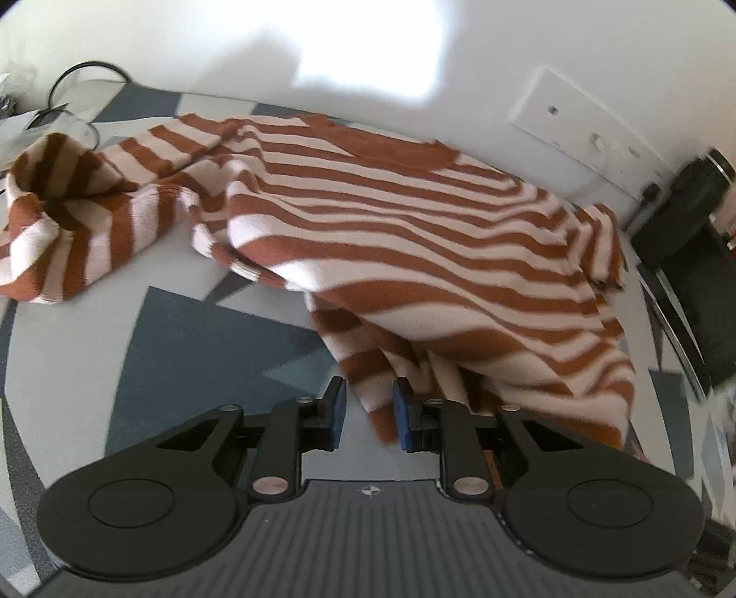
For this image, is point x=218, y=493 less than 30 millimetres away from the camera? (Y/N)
N
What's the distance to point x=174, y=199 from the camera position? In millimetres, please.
183 millimetres
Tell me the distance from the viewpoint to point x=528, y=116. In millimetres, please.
360 millimetres
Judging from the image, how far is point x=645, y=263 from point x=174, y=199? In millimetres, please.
570 millimetres
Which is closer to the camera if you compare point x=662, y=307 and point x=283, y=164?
point x=283, y=164
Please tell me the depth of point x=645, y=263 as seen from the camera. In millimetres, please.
384 millimetres
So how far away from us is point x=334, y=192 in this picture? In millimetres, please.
240 millimetres
